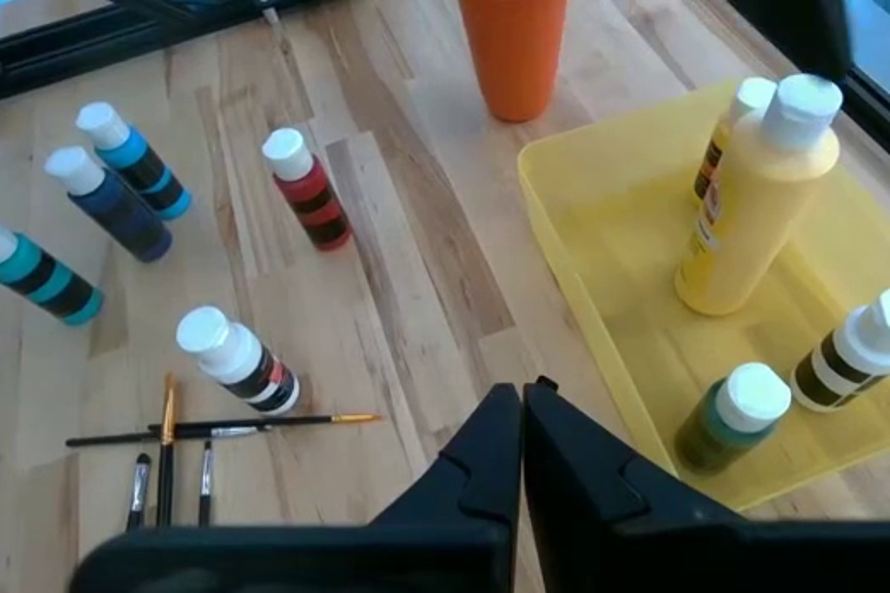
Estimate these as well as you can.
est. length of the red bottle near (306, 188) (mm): 98
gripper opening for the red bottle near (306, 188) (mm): 33
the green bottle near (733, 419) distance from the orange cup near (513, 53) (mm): 299
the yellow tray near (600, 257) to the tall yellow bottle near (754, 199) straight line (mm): 142
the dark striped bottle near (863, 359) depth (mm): 275
